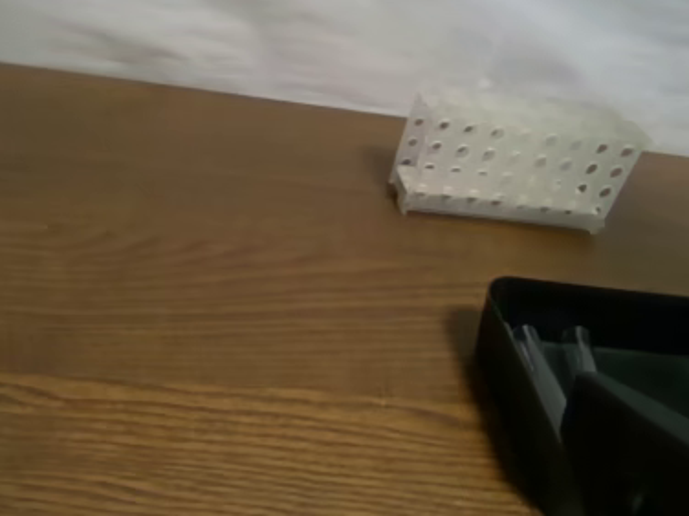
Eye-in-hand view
### you're the gripper. is the tray at (514, 361) less than 0.2 meters from your fingertips? Reply YES or NO.
NO

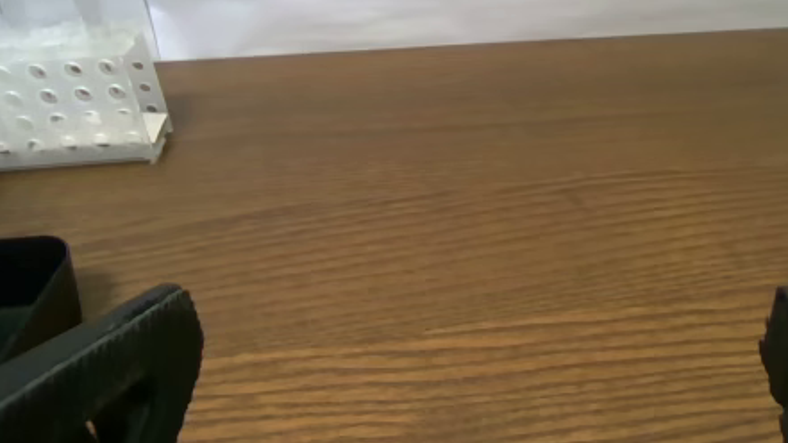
### you're the gripper. is the rack at (27, 100) less than 0.57 meters from your fingertips? Reply YES or NO.
YES

